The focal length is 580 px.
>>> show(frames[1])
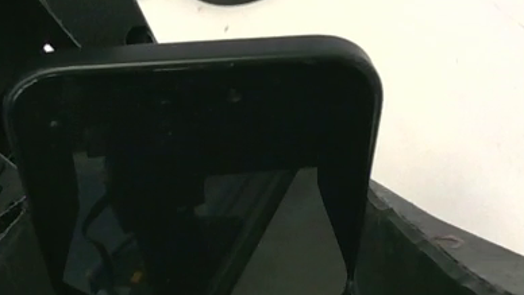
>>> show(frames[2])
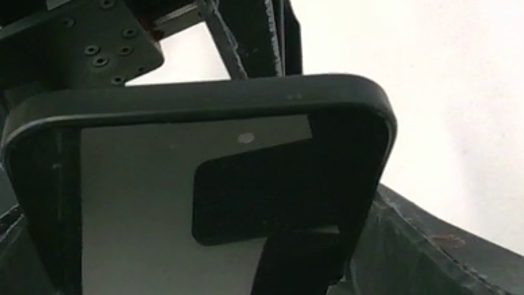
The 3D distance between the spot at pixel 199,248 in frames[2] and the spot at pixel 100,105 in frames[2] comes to 0.041m.
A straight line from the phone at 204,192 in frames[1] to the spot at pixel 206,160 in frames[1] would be 0.008m long.
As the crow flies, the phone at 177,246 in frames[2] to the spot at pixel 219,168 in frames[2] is 0.024m.
